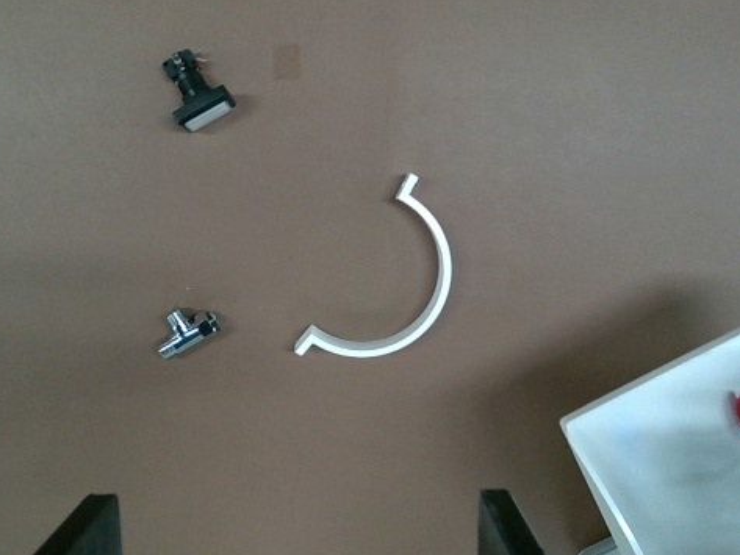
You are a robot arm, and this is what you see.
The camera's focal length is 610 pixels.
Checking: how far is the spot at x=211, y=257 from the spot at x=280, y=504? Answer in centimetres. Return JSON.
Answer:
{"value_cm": 25.5}
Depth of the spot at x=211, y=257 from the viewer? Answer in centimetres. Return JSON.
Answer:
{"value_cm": 55.1}
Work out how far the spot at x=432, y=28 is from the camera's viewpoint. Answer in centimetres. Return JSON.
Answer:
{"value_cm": 53.4}
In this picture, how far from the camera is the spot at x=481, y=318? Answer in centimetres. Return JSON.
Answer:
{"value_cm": 58.3}
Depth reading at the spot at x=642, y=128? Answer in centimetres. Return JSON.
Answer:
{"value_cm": 56.5}
